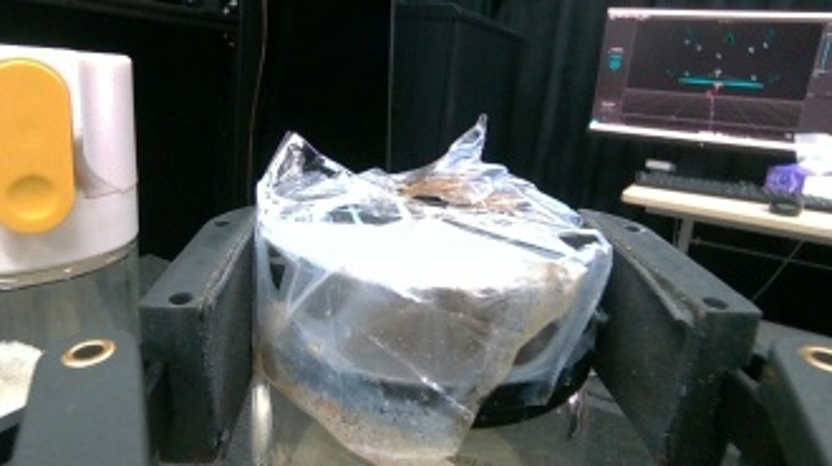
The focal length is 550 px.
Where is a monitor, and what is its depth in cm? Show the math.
Position in the image: (727, 76)
Edge pixels: (730, 143), (734, 10)
Span in the image = sqrt((734 - 730)^2 + (143 - 10)^2) = 133 px
True span: about 34.7 cm
Distance from the camera = focal length * true span / span in the image = 550 * 34.7 / 133 = 143.5 cm
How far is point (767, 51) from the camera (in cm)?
139.2
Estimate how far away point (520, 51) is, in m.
1.899
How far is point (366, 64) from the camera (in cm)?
131.1
